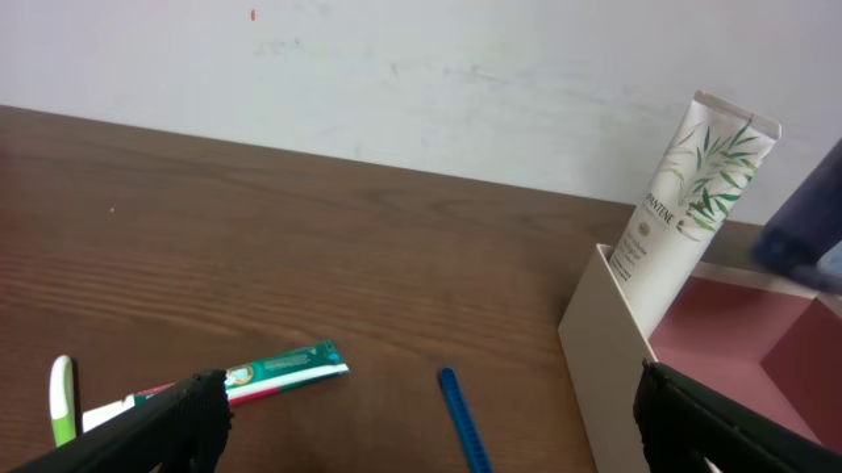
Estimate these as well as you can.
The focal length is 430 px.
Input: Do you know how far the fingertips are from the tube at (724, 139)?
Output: roughly 9.2 in
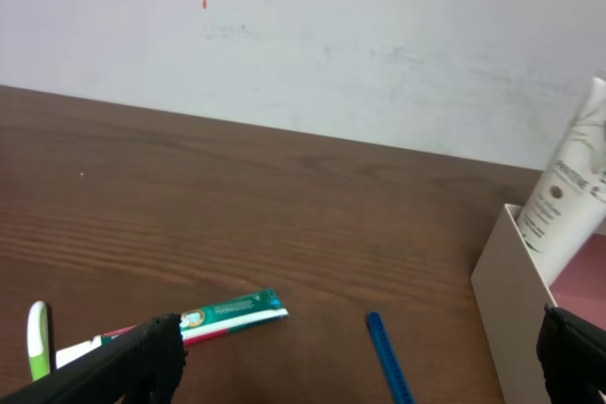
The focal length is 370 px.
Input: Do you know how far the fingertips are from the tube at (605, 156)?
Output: roughly 8.9 in
